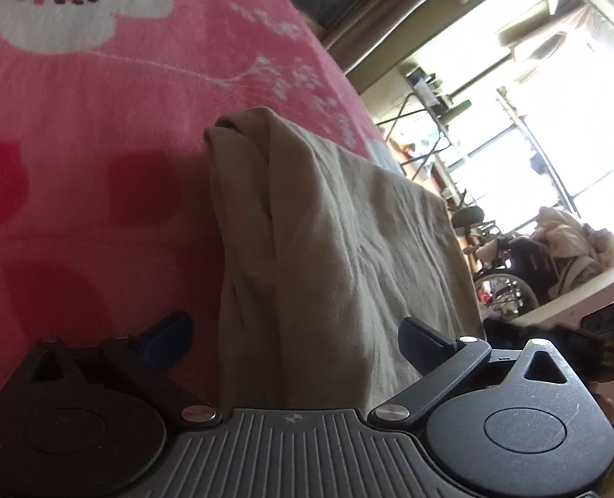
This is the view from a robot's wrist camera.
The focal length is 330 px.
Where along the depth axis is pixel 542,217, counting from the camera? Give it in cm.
138 cm.
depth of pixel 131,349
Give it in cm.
9 cm.
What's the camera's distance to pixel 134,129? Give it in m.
0.16 m.
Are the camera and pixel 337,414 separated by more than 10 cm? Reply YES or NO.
NO.
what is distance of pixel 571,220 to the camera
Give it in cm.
124 cm.
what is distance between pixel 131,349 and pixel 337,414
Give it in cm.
6 cm.
